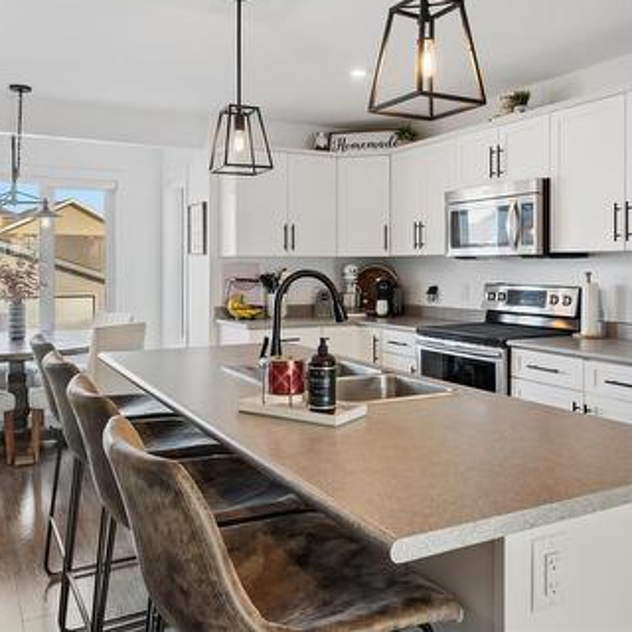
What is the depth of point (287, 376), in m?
1.827
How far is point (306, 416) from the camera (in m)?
1.754
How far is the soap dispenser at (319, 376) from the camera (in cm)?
172.6
